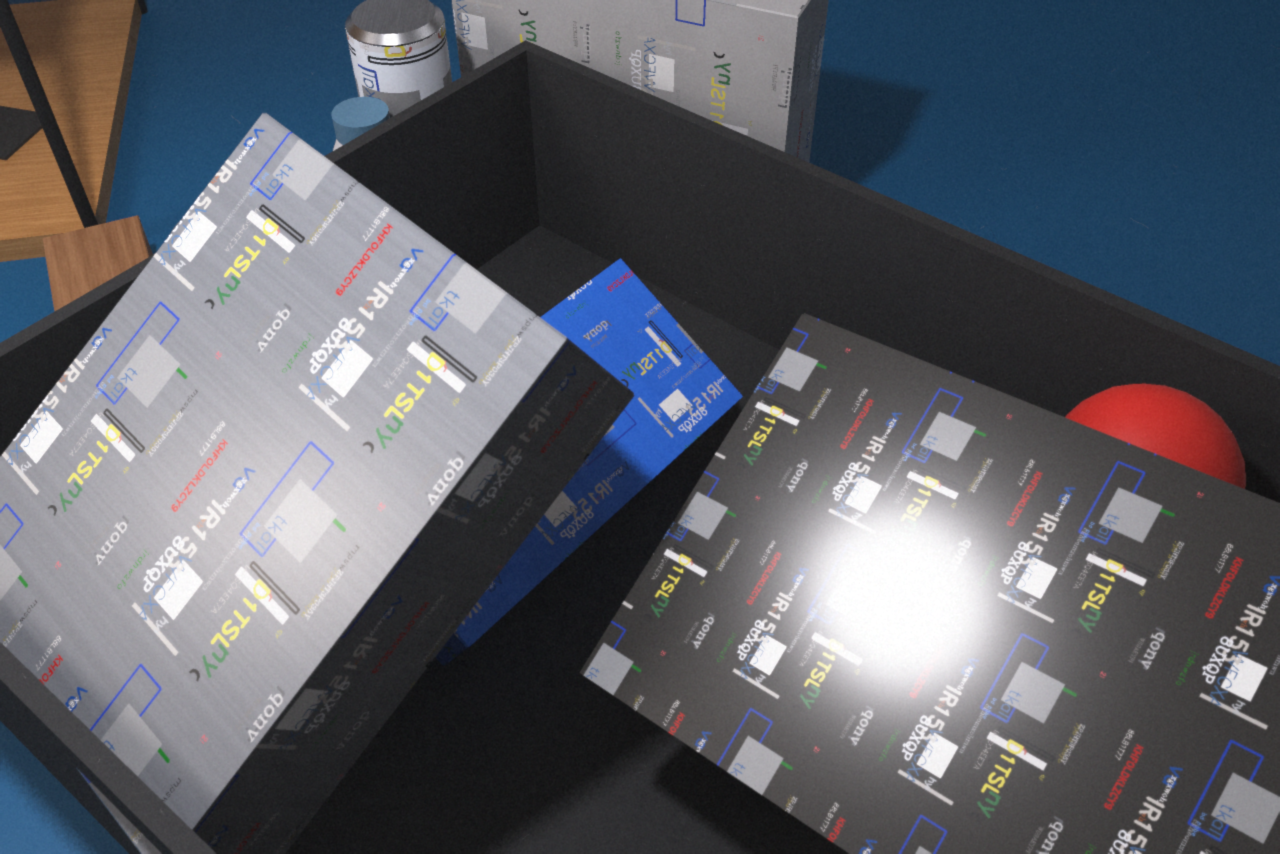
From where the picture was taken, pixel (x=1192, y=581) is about 361 millimeters away.
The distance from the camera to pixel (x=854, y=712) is 384 millimeters.
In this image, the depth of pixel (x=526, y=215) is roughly 719 millimeters.
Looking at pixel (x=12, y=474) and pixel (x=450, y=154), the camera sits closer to pixel (x=12, y=474).
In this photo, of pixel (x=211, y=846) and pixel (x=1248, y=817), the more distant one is pixel (x=211, y=846).
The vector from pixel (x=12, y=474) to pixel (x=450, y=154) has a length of 291 millimeters.
